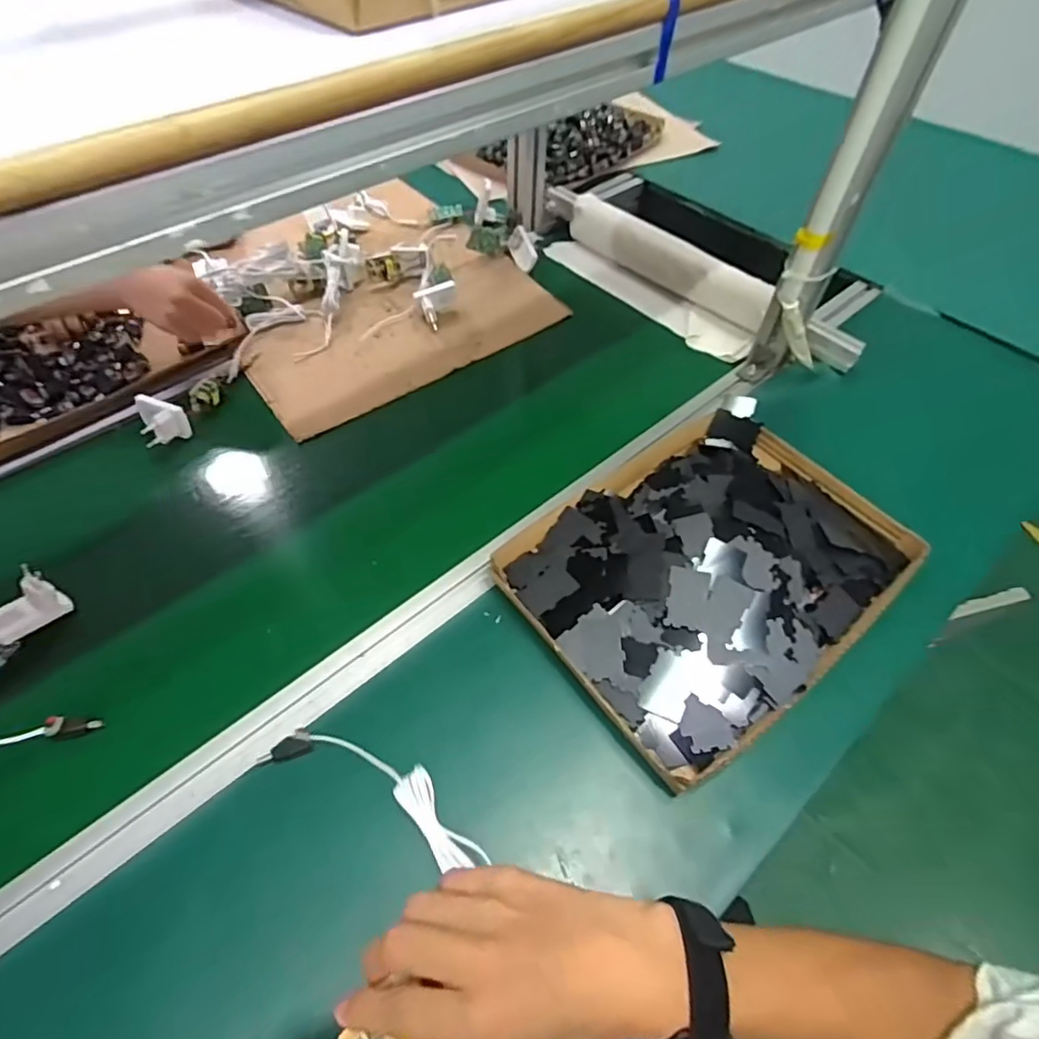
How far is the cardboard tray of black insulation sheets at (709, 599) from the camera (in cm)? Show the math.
Endpoints: (582, 689), (834, 475)
True span: about 30.7 cm
Span in pixels = sqrt((834 - 582)^2 + (689 - 475)^2) = 331 px
Focal length: about 580 px
Distance = focal length * true span / span in pixels = 580 * 30.7 / 331 = 53.8 cm
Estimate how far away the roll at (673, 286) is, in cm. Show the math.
Endpoints: (553, 201), (766, 313)
True span: about 34.3 cm
Span in pixels = sqrt((766 - 553)^2 + (313 - 201)^2) = 241 px
Distance = focal length * true span / span in pixels = 580 * 34.3 / 241 = 82.5 cm
